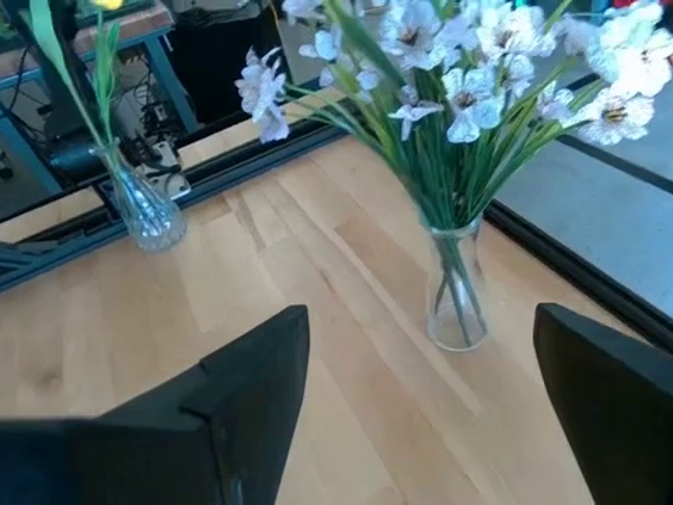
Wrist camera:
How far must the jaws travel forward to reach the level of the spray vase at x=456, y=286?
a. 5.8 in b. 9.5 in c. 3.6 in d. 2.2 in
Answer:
b. 9.5 in
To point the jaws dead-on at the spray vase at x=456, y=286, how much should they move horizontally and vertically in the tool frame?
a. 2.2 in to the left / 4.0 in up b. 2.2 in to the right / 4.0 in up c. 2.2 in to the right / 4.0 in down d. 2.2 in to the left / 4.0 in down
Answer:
c. 2.2 in to the right / 4.0 in down
